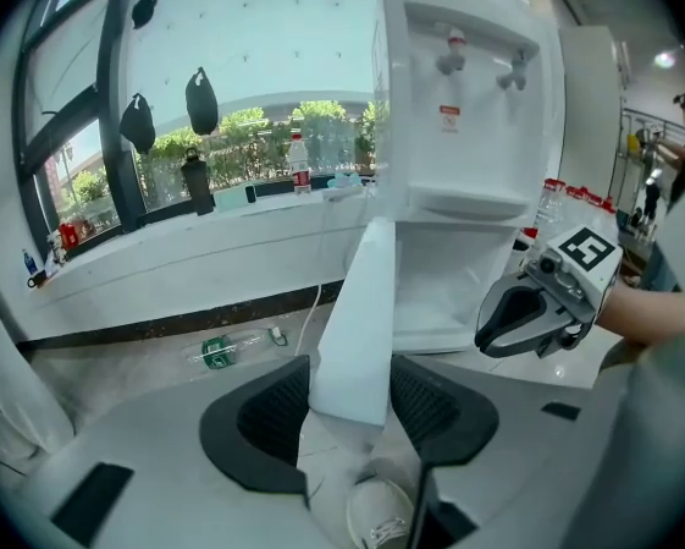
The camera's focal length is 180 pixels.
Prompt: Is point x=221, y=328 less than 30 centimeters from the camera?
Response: no

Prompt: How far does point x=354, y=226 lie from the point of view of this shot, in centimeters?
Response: 57.5 centimeters

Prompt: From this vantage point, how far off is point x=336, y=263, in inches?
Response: 24.5 inches

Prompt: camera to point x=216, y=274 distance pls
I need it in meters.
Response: 0.517 meters

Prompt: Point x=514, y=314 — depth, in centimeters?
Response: 17.2 centimeters

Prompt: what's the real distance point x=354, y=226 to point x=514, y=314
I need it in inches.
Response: 19.0 inches

